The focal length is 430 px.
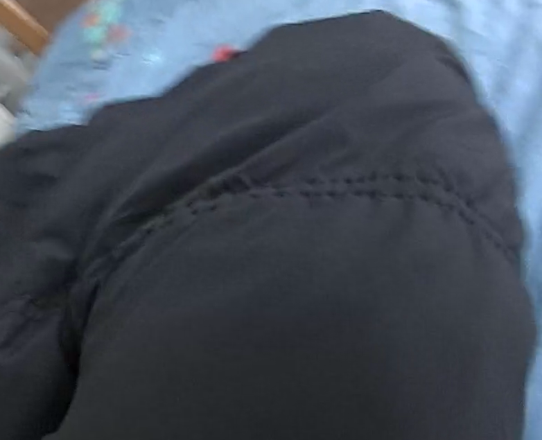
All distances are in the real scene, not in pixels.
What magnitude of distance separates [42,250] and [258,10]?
25.58 inches

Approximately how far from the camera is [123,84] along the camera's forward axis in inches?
31.97

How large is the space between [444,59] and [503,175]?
3.02 inches

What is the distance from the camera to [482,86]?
0.319m

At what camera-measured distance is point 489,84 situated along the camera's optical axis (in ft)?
1.038

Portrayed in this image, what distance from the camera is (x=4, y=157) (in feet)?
0.706

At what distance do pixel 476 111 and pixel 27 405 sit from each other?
20.7cm

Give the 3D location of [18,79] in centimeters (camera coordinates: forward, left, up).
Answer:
(174.5, 116.8, 74.1)

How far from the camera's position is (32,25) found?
4.920 feet

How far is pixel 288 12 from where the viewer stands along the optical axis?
610 mm

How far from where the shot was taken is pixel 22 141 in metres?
0.219

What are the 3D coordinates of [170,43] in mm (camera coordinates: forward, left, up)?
(822, 187, 373)

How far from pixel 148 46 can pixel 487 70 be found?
2.594 feet

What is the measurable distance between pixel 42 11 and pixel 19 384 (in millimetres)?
1845

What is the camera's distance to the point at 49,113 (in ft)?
3.478

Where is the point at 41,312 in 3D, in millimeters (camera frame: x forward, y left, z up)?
(152, 92, -36)

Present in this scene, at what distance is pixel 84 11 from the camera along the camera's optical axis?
134.1 centimetres

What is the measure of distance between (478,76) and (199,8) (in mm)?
740
